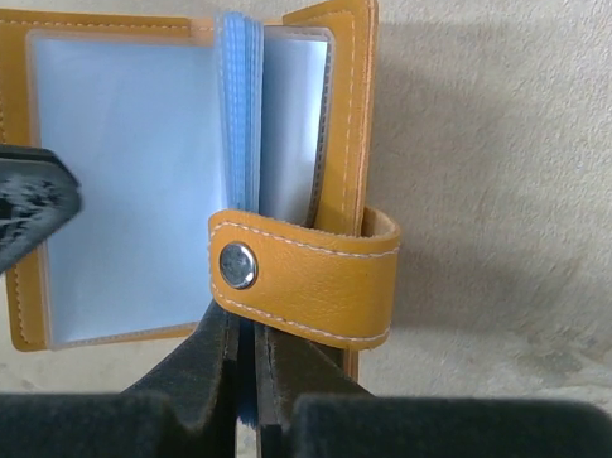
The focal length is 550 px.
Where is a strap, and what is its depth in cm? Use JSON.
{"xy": [300, 278], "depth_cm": 10.3}
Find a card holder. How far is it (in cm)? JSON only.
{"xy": [107, 76], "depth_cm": 13.1}
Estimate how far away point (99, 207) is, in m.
0.139
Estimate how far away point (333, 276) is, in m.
0.100
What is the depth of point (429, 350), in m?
0.167
